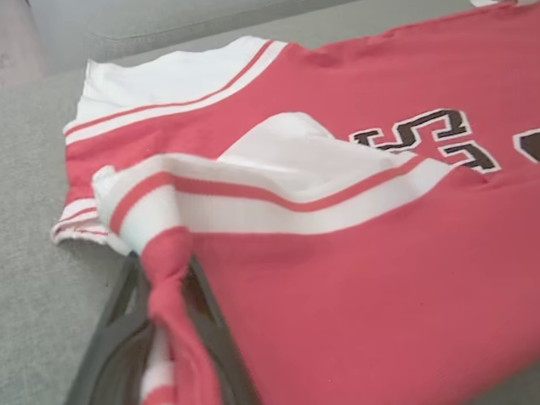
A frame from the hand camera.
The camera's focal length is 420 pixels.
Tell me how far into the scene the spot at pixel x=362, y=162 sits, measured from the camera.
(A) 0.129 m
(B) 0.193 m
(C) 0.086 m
(B)
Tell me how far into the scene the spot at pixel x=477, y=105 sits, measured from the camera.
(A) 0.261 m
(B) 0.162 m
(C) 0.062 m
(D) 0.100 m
(A)
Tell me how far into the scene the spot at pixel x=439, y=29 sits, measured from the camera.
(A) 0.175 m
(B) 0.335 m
(B)
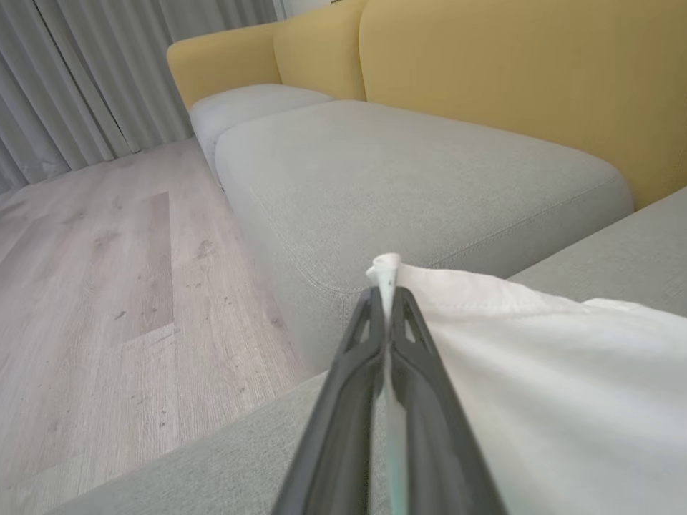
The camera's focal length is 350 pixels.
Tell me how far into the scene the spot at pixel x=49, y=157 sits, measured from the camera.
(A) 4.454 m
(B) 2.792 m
(B)
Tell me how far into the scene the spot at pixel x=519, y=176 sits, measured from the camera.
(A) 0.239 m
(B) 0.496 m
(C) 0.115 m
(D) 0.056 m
(B)
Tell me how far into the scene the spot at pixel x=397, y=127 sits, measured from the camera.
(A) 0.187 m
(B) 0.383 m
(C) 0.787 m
(C)
